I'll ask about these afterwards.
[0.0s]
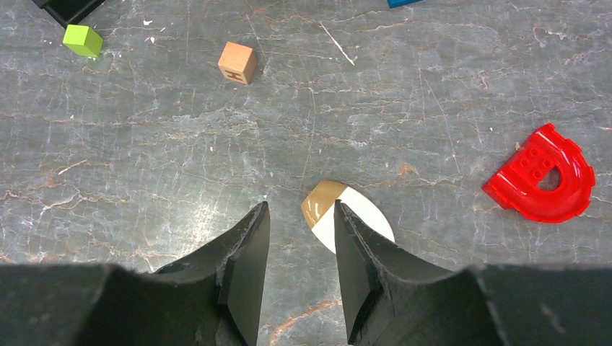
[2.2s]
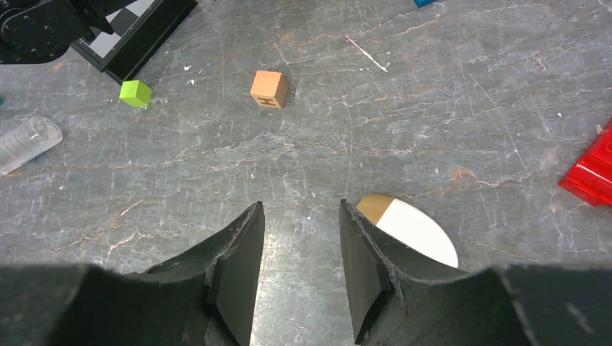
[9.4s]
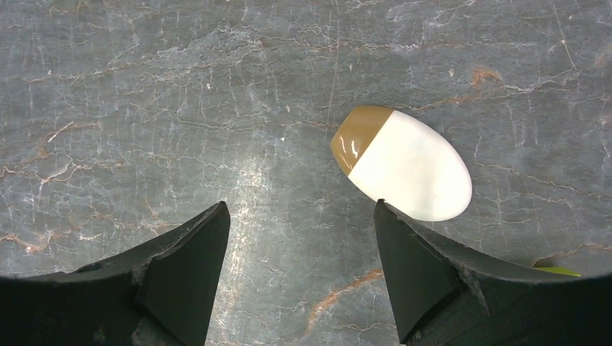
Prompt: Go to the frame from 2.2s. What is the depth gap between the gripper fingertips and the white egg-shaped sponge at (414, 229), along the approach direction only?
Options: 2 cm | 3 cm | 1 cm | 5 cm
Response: 5 cm

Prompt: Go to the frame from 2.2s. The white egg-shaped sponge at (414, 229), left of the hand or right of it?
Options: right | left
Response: right

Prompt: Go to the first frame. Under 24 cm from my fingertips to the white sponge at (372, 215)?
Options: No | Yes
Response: Yes

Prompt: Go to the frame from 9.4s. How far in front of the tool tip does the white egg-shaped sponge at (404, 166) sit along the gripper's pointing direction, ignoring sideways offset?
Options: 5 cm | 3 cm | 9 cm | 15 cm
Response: 5 cm

